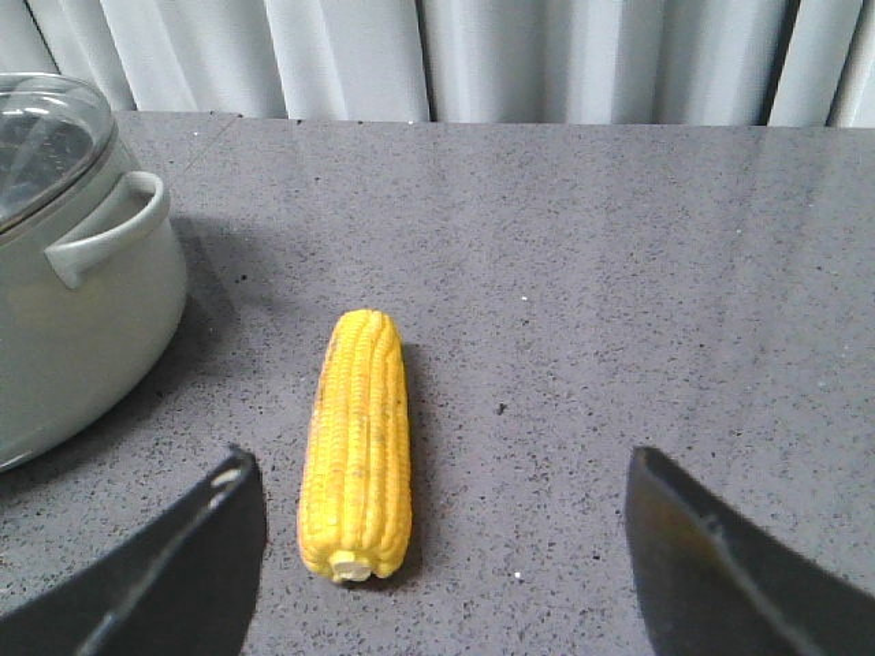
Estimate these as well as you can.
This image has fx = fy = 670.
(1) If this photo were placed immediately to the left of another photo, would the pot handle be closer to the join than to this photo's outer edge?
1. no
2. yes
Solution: 1
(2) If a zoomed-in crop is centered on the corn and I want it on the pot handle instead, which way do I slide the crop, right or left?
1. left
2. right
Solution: 1
